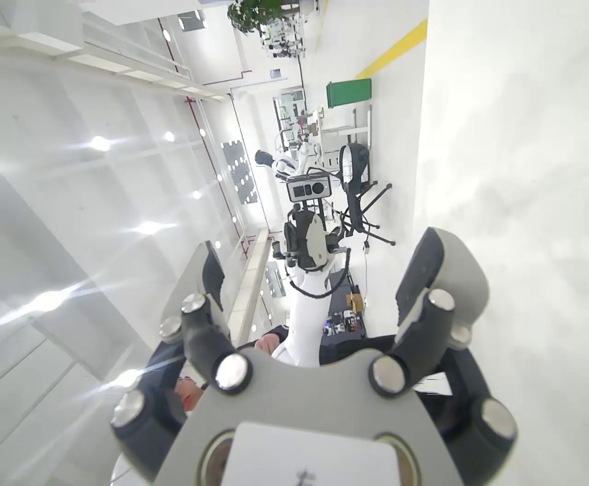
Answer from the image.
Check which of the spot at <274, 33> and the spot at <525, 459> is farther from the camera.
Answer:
The spot at <274, 33> sits farther back.
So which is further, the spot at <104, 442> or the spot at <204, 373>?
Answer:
That would be the spot at <104, 442>.
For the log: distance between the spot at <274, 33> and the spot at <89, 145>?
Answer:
Best guess: 4.58 m.
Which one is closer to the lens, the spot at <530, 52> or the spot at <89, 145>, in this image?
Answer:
The closer one is the spot at <530, 52>.
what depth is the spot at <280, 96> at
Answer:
Estimated at 6.11 m.
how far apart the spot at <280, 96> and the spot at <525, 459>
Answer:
Around 7.31 m, point to point.
